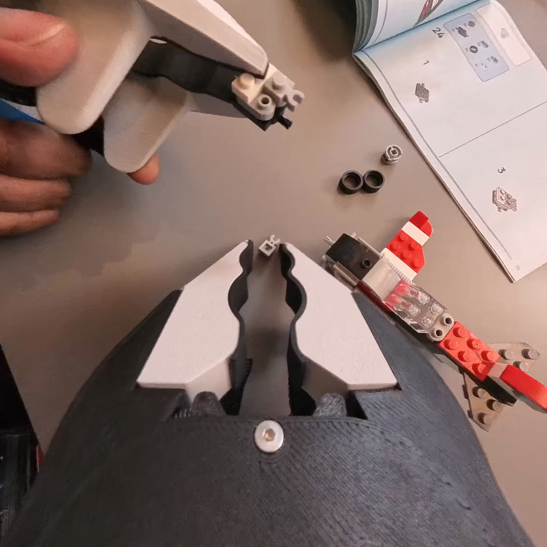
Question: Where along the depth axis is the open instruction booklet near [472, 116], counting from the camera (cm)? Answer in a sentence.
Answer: In camera coordinates, the open instruction booklet near [472, 116] has a depth of 17.7 centimeters.

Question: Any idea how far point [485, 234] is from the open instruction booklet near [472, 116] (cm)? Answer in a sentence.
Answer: The vector from point [485, 234] to the open instruction booklet near [472, 116] has a length of 8.9 centimeters.

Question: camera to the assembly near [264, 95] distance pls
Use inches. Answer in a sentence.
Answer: The depth of the assembly near [264, 95] is 3.4 inches.

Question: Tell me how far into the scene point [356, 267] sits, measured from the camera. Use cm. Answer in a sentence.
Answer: Measured from the camera, point [356, 267] is 13.4 centimeters away.

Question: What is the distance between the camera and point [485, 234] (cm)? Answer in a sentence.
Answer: The depth of point [485, 234] is 16.4 centimeters.

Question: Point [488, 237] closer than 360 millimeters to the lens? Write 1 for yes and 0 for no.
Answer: 1

